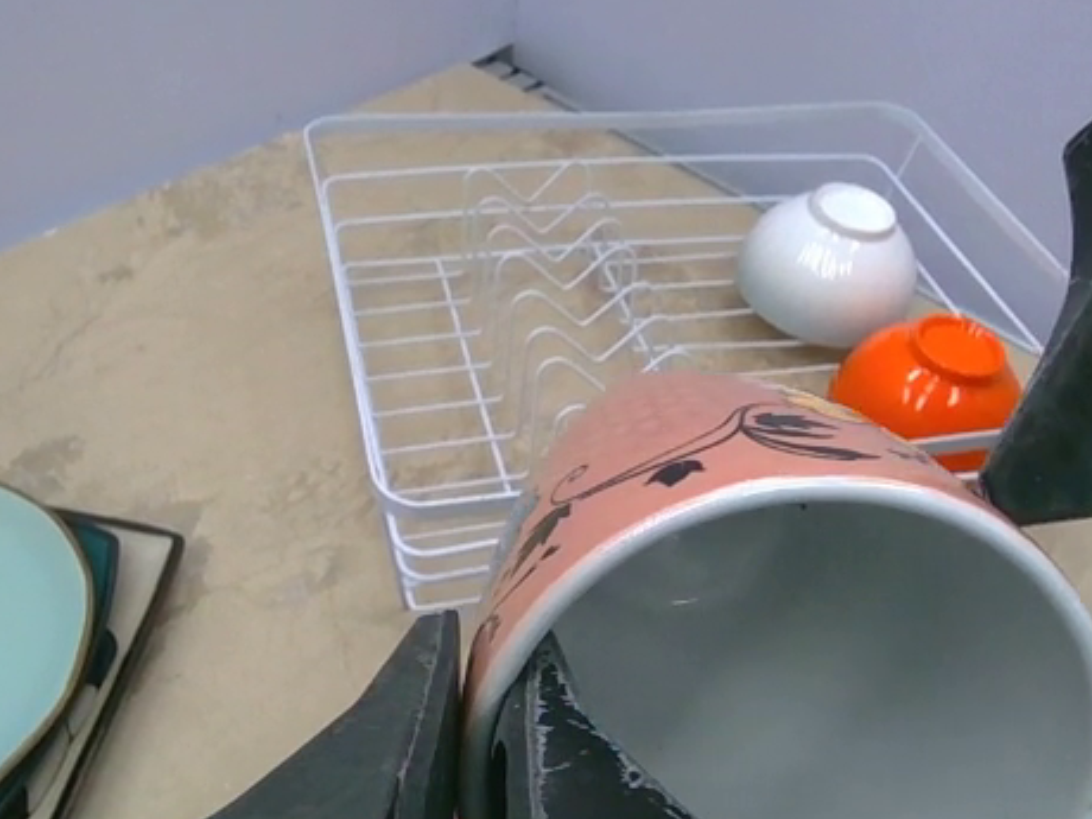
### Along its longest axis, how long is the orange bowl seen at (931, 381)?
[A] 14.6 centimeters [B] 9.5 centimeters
B

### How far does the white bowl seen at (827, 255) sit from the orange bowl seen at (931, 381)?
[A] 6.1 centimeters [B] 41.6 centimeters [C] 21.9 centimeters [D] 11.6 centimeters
D

